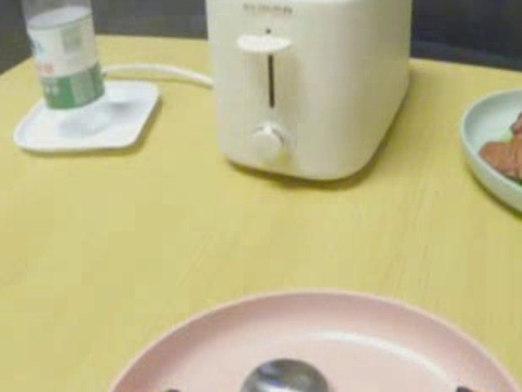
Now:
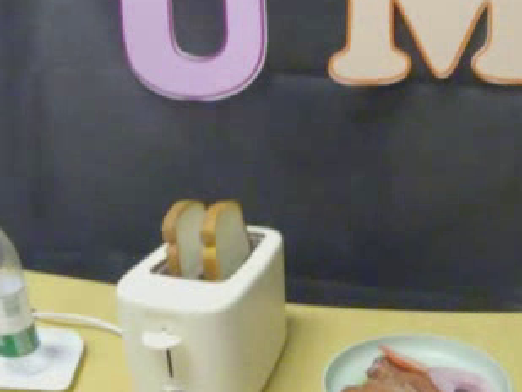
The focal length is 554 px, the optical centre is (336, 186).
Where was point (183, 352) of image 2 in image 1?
[290, 62]
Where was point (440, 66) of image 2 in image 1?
out of view
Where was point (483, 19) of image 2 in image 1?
out of view
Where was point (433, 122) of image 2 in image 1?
out of view
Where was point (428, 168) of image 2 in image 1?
out of view
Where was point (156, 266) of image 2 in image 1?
out of view
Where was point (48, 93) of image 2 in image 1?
out of view
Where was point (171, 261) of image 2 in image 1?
out of view
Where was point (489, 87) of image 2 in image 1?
out of view
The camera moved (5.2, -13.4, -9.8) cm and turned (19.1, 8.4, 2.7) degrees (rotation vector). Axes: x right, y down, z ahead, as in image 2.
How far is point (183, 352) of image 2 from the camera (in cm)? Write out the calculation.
Same point in image 1: (290, 62)
Lens distortion: too large to triangulate
Estimated depth ≈ 47.0 cm
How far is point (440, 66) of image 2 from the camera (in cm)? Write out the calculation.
Same point in image 1: out of view, so can't triangulate
Estimated depth ≈ 74.8 cm
